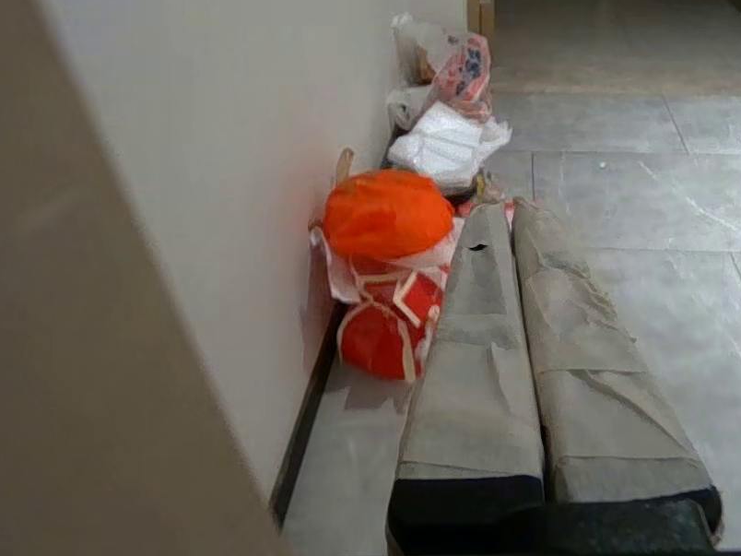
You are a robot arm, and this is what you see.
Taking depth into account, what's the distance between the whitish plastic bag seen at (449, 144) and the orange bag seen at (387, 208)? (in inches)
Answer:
21.0 inches.
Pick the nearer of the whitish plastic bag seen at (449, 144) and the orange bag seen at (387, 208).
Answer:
The orange bag.
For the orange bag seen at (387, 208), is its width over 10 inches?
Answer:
No.
